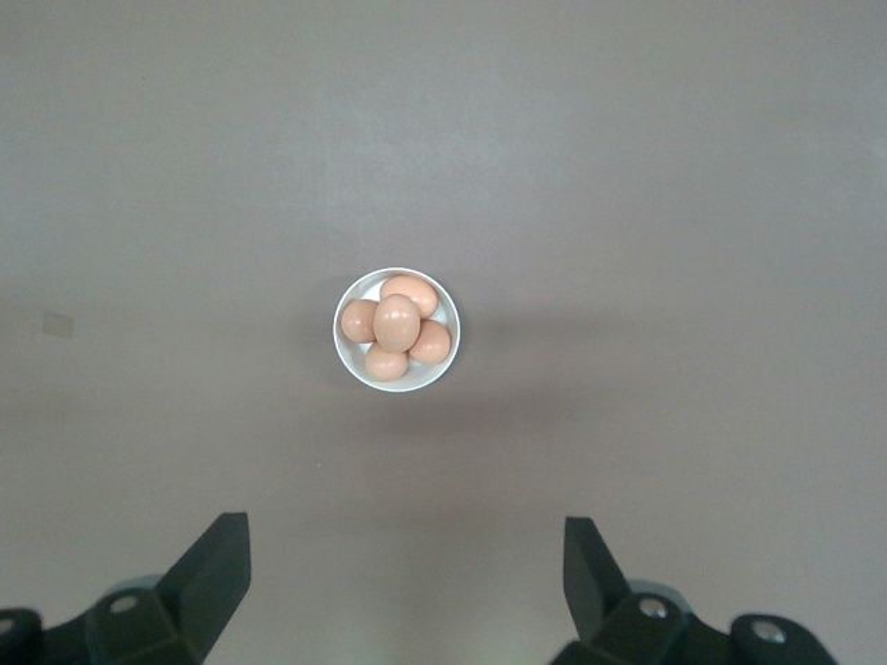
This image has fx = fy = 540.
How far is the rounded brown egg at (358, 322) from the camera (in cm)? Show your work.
Real size ≈ 4.0 cm
Edges: (357, 341), (360, 299)
Size in pixels = √((360 - 357)² + (341 - 299)²) = 42 px
Depth = focal length · real size / size in pixels = 540 · 4.0 / 42 = 51.4 cm
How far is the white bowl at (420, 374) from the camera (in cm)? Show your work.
Real size ≈ 12.1 cm
Edges: (333, 329), (459, 329)
Size in pixels = 459 - 333 = 126 px
Depth = focal length · real size / size in pixels = 540 · 12.1 / 126 = 51.9 cm
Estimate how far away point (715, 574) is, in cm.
61.5
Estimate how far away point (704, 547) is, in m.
0.608
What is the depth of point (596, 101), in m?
0.516
